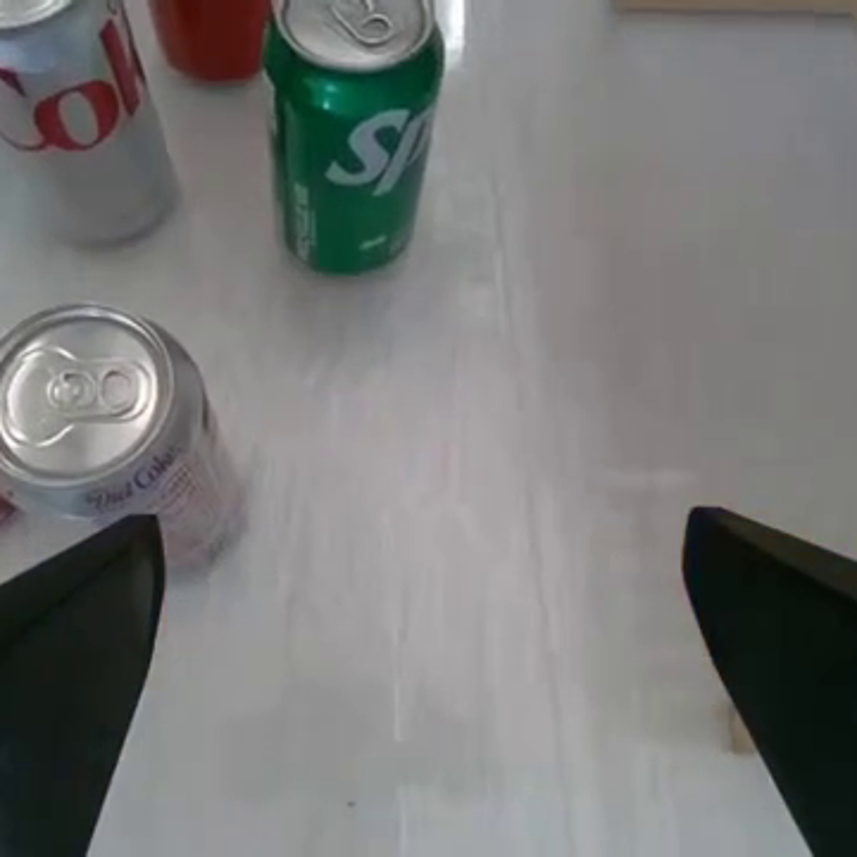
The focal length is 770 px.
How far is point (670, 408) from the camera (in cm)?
34.0
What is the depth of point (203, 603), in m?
0.31
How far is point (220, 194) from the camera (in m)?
0.38
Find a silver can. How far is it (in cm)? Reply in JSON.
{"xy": [101, 429], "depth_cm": 20.3}
